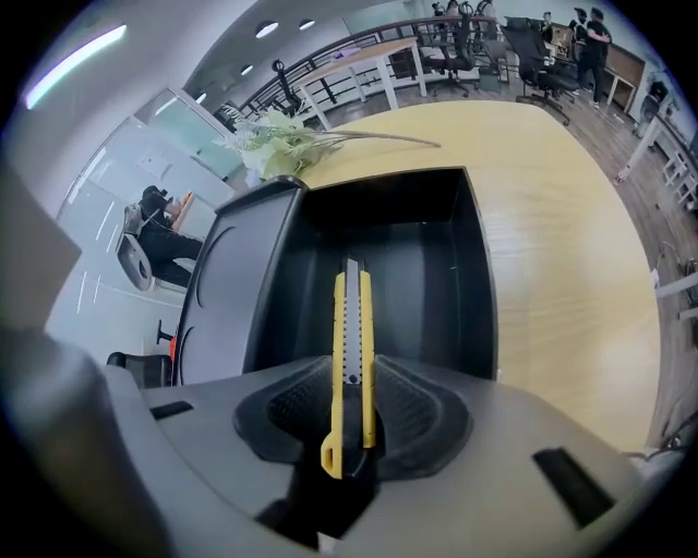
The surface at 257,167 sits 18 centimeters from the camera.
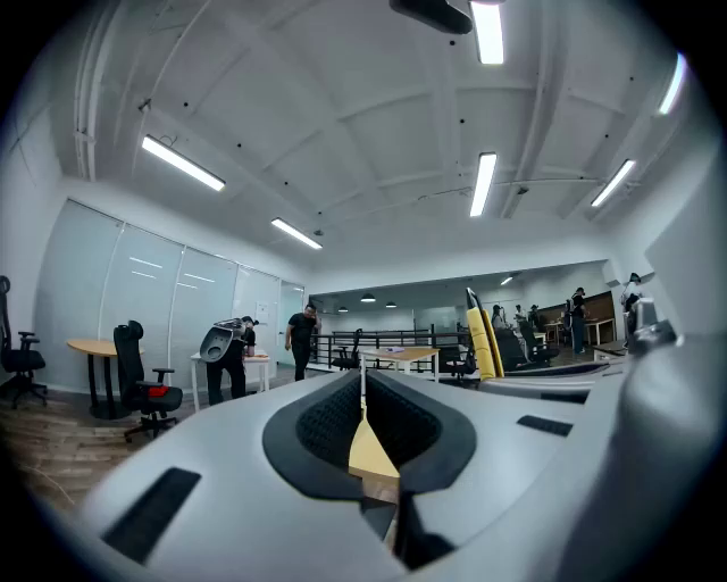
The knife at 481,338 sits 11 centimeters from the camera.
